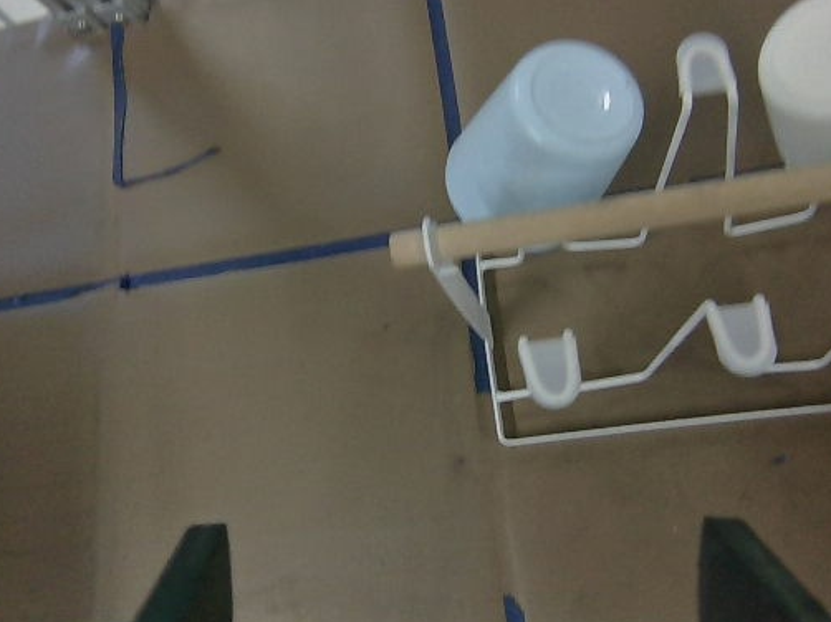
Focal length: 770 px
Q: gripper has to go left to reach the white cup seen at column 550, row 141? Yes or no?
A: No.
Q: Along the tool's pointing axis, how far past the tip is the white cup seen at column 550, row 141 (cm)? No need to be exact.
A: 15 centimetres.
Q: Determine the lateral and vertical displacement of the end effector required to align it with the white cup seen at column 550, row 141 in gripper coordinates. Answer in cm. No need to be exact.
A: Right: 4 centimetres / up: 9 centimetres.
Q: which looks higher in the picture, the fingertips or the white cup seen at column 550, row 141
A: The white cup seen at column 550, row 141.
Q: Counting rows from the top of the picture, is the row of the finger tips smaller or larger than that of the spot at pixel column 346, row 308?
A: Larger.
